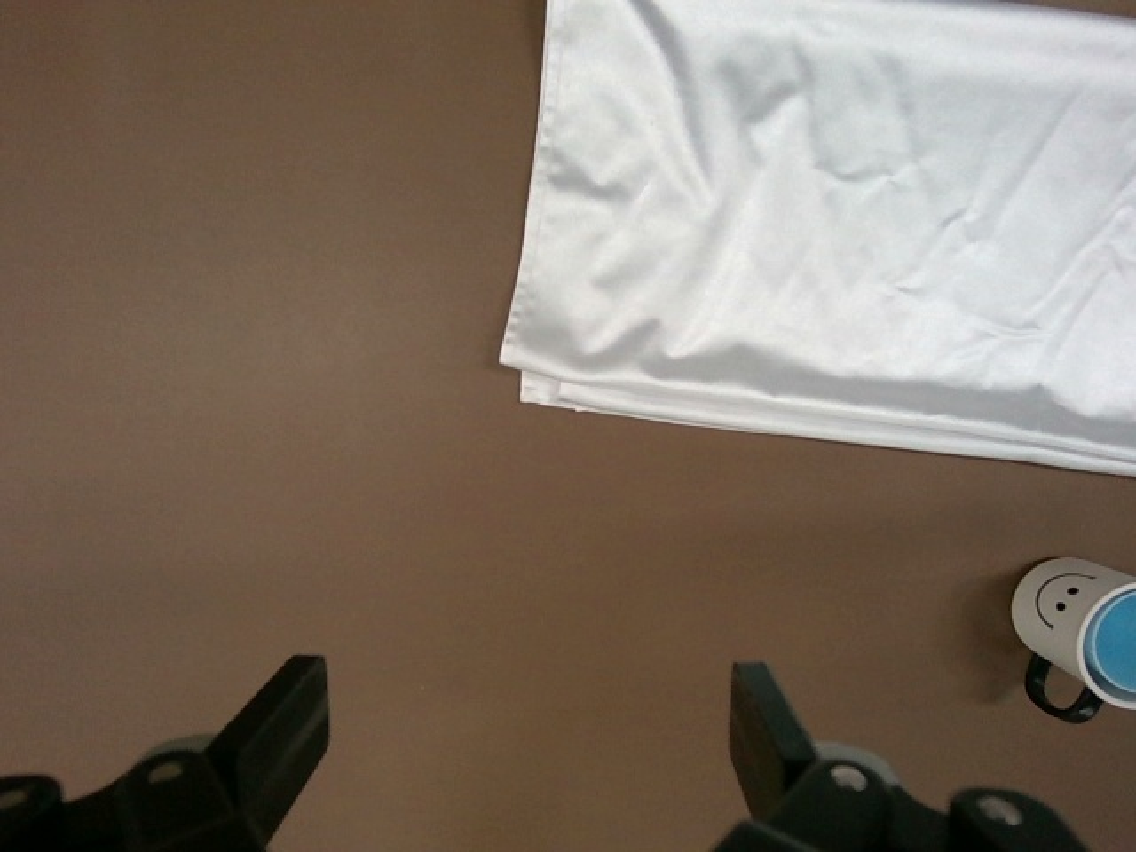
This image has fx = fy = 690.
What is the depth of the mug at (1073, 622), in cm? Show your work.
Physical span ≈ 12.4 cm
Edge pixels: (1073, 558), (1073, 721)
Span in pixels = 721 − 558 = 163 px
Distance from the camera = focal length × physical span / span in pixels = 690 × 12.4 / 163 = 52.5 cm
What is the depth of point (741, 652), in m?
0.577
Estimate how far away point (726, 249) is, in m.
0.549
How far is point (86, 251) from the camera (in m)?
0.551
